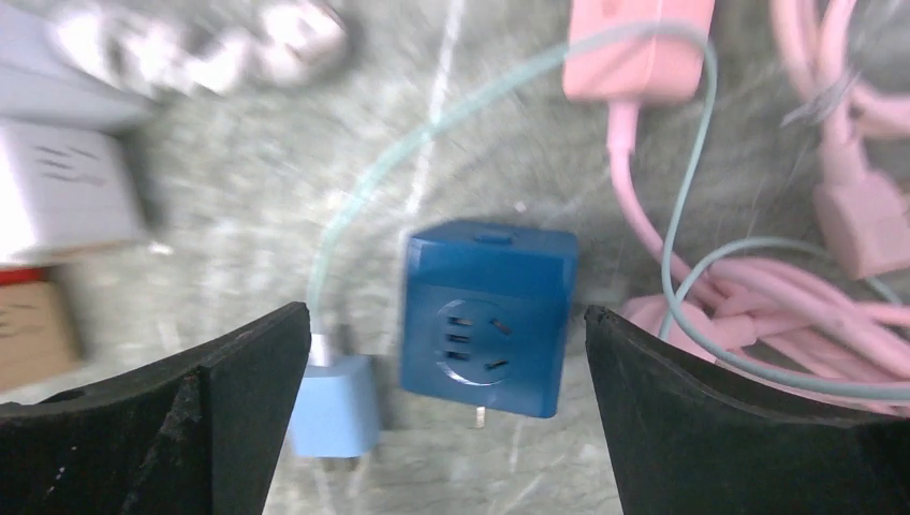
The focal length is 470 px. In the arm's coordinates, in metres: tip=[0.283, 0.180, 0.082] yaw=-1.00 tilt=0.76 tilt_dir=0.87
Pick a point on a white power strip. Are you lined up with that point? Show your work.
White power strip: pixel (68, 195)
Where the gripper would land if lowered straight down: (456, 304)
Offset right in the picture ≈ -0.193 m
Offset up in the picture ≈ 0.036 m
Picture right, in the arm's axes = (cos(yaw), sin(yaw)) = (cos(-1.00), sin(-1.00)) = (0.540, -0.841)
Picture up, in the arm's axes = (-sin(yaw), cos(yaw)) = (0.841, 0.540)
Move = offset right × picture right + offset up × picture up = -0.193 × (0.540, -0.841) + 0.036 × (0.841, 0.540) = (-0.074, 0.182) m
New position = tip + move = (0.283, 0.180) + (-0.074, 0.182) = (0.209, 0.362) m
Distance to move = √((-0.074)² + 0.182²) = 0.196 m
Lined up (within 0.02 m)? 0.196 ≥ 0.02, so no
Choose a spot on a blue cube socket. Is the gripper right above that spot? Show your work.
Blue cube socket: pixel (490, 270)
Where the gripper would land if lowered straight down: (456, 304)
Offset right in the picture ≈ 0.012 m
Offset up in the picture ≈ 0.013 m
Picture right, in the arm's axes = (cos(yaw), sin(yaw)) = (cos(-1.00), sin(-1.00)) = (0.540, -0.841)
Picture up, in the arm's axes = (-sin(yaw), cos(yaw)) = (0.841, 0.540)
Move = offset right × picture right + offset up × picture up = 0.012 × (0.540, -0.841) + 0.013 × (0.841, 0.540) = (0.017, -0.003) m
New position = tip + move = (0.283, 0.180) + (0.017, -0.003) = (0.300, 0.177) m
Distance to move = √(0.017² + (-0.003)²) = 0.017 m
Lined up (within 0.02 m)? 0.017 < 0.02, so yes
